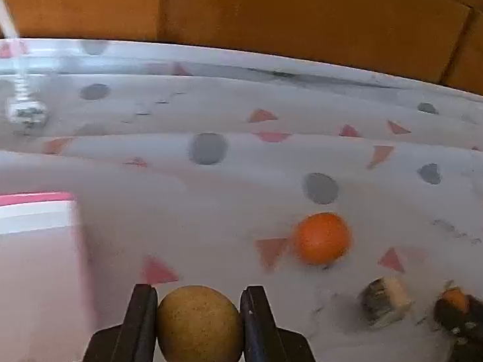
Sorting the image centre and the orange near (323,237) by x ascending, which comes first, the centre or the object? The centre
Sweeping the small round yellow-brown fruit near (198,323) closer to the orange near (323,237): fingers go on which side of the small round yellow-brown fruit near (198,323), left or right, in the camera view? Left
